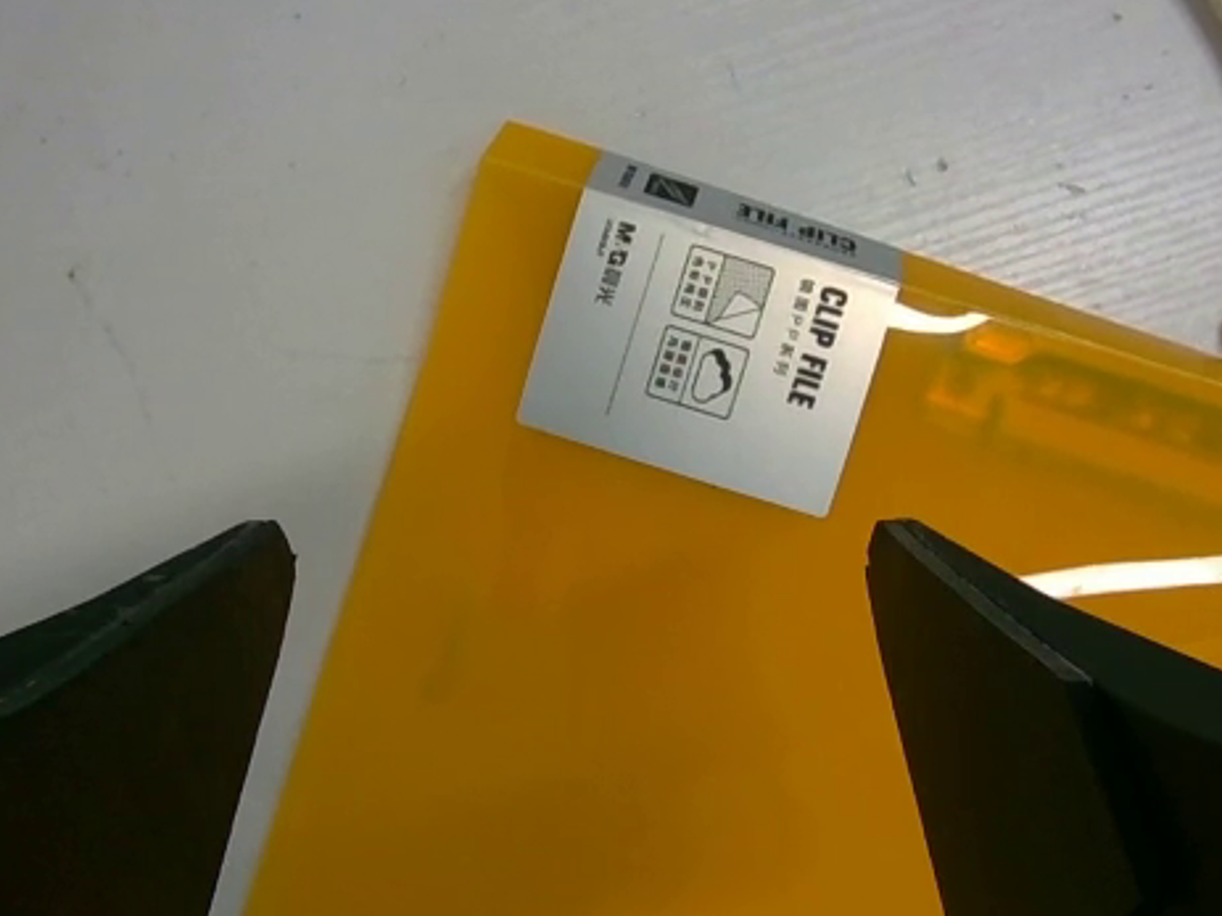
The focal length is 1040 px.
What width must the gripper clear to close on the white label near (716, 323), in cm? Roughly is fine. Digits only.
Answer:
7
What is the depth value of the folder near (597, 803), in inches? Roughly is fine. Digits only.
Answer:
9
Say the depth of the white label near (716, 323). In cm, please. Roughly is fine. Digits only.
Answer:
22
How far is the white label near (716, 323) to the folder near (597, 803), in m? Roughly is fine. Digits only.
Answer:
0.11
